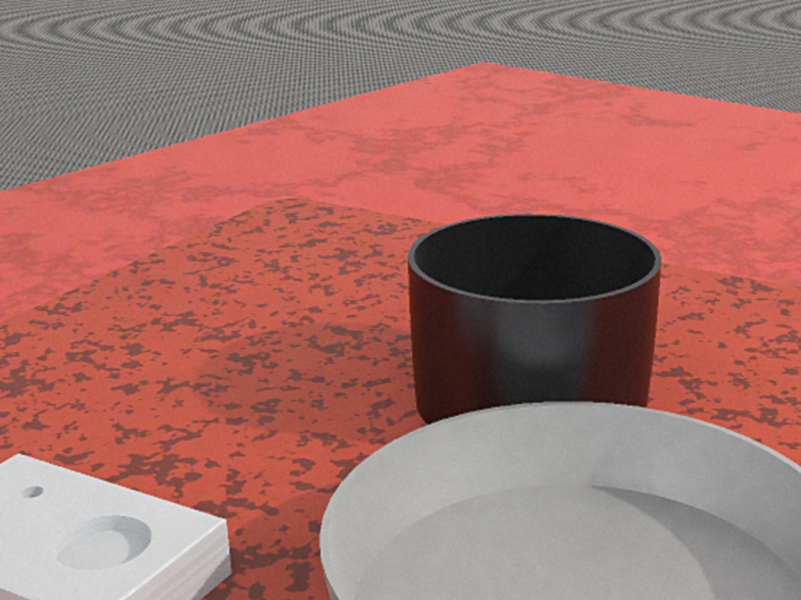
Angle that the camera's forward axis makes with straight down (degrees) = 67°
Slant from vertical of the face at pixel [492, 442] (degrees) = 10°
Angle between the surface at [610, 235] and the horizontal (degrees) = 89°
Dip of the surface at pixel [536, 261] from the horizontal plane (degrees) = 89°
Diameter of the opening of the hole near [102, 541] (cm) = 2.1 cm
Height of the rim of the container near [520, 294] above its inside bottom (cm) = 3.9 cm
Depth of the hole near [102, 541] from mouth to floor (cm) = 0.4 cm
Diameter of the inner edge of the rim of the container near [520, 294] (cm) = 6.6 cm
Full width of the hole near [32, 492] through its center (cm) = 0.5 cm
